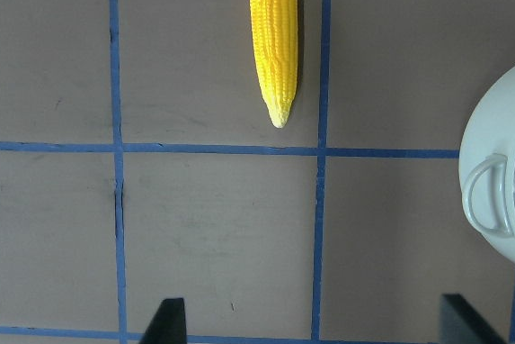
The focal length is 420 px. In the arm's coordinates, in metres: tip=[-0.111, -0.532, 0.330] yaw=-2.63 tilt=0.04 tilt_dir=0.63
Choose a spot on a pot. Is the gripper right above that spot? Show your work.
Pot: pixel (494, 124)
Going straight down, the gripper lands at: (299, 174)
Gap right in the image ≈ 0.185 m
Gap up in the image ≈ 0.059 m
Image right, in the arm's axes = (cos(yaw), sin(yaw)) = (cos(-2.63), sin(-2.63)) = (-0.872, -0.490)
Image up, in the arm's axes = (-sin(yaw), cos(yaw)) = (0.490, -0.872)
Move = gap right × image right + gap up × image up = 0.185 × (-0.872, -0.490) + 0.059 × (0.490, -0.872) = (-0.132, -0.142) m
Goal = tip + move = (-0.111, -0.532) + (-0.132, -0.142) = (-0.243, -0.674) m
Distance to move = √((-0.132)² + (-0.142)²) = 0.194 m
Lined up (within 0.02 m)? 0.194 ≥ 0.02, so no
